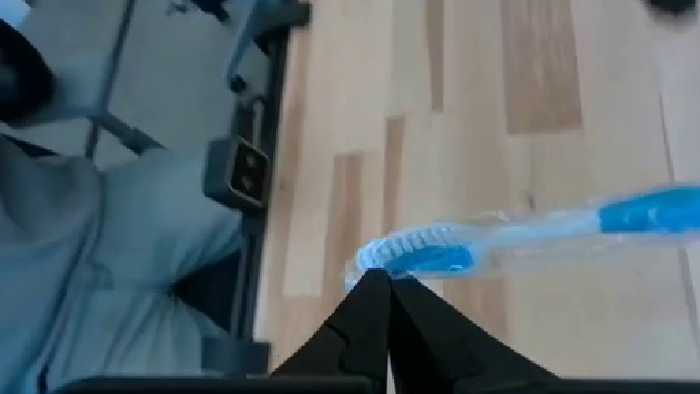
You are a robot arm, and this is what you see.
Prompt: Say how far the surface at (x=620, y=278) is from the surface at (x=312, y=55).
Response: 293 mm

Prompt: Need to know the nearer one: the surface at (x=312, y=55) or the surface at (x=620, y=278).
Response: the surface at (x=620, y=278)

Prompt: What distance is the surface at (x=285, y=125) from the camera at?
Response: 384 mm

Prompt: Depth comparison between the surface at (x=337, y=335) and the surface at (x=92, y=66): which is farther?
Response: the surface at (x=92, y=66)

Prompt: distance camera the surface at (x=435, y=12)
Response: 362 mm

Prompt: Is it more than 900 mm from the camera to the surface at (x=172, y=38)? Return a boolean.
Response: true

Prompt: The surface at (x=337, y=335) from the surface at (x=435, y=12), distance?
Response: 345 mm

